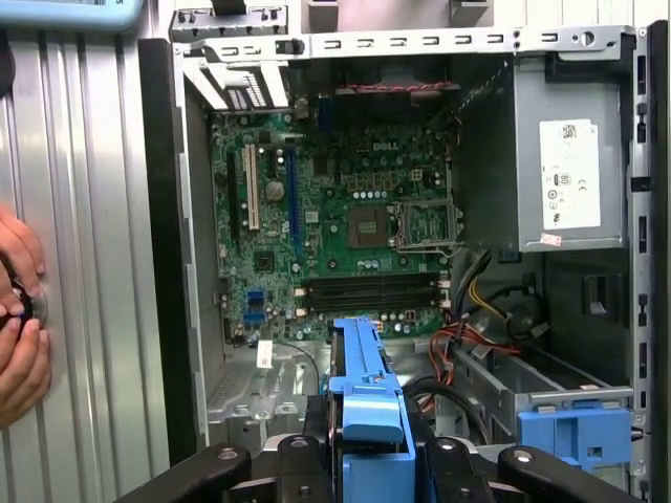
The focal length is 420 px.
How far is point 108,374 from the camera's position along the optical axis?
456 millimetres

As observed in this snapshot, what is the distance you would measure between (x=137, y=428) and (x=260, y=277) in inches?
8.82

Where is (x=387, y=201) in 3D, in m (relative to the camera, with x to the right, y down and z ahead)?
(0.054, -0.058, 0.435)

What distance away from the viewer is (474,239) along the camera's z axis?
391 mm

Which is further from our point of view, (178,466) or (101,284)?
(101,284)

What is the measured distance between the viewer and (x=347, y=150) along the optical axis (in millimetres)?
432

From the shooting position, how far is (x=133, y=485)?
465 mm

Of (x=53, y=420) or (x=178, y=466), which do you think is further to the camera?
(x=53, y=420)

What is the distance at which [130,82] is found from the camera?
43.5cm

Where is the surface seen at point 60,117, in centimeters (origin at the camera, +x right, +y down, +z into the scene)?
(-29.2, -14.8, 43.5)

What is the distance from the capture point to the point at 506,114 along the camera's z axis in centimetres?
30.7

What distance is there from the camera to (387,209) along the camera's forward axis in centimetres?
43.6

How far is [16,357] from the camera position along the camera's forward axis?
0.411 metres

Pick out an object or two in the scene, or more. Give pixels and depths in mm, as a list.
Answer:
- disk (363, 383): 137 mm

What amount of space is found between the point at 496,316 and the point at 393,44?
1.015 ft

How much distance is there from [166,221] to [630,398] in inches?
14.03

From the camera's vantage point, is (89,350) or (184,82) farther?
(89,350)

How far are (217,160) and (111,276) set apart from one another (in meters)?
0.173
